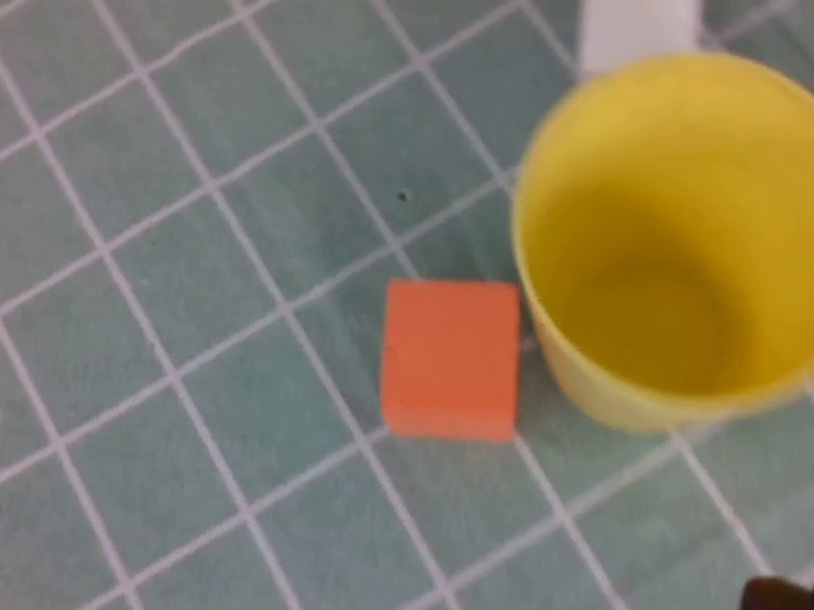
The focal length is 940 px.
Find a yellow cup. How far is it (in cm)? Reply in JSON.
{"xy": [698, 233], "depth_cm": 28.1}
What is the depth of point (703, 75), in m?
0.230
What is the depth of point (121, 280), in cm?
30.8
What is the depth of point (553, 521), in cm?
28.1
